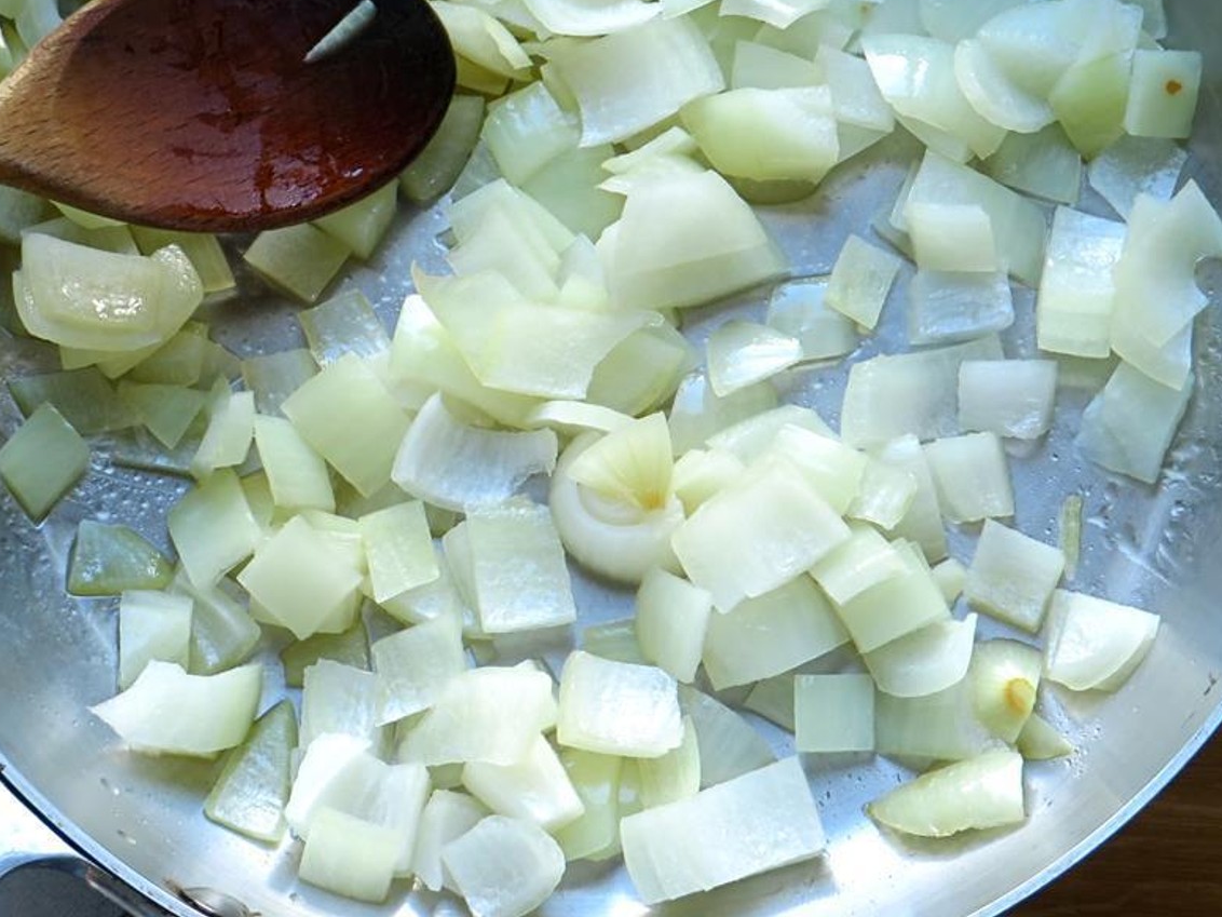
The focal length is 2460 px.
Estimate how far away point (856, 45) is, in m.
0.517
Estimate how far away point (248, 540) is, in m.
0.496
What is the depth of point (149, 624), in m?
0.495
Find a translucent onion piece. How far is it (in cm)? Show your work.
Pixel: (723, 834)
Edges: (627, 867), (814, 804)
Size in the image = √((814 - 627)² + (867 - 804)²) = 197 px
True size ≈ 3.8 cm
Distance from the camera = focal length · true size / size in the image = 2460 · 3.8 / 197 = 47.5 cm
